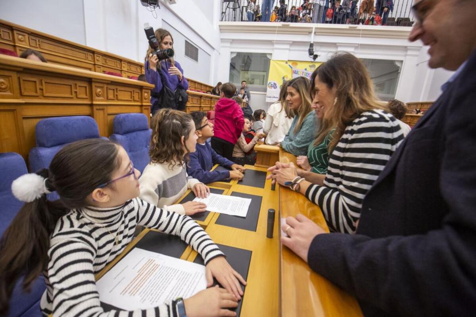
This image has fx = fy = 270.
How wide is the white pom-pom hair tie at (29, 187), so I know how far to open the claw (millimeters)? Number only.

76

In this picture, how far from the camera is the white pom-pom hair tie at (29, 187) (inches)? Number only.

23.3

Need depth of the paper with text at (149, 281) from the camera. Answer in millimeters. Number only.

637

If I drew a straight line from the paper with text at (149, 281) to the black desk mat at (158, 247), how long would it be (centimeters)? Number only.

12.0

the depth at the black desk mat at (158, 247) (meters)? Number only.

0.749

